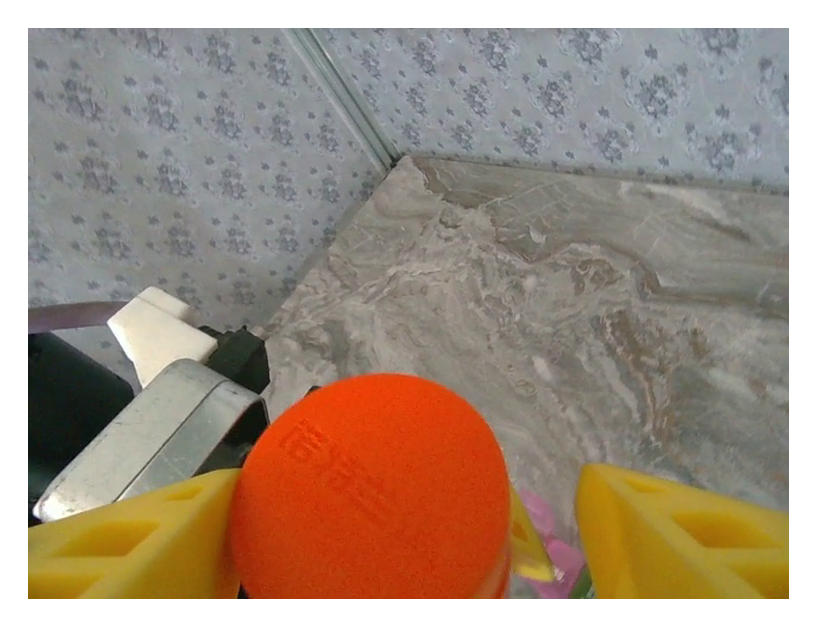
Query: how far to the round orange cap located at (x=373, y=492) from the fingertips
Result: About 1.7 cm
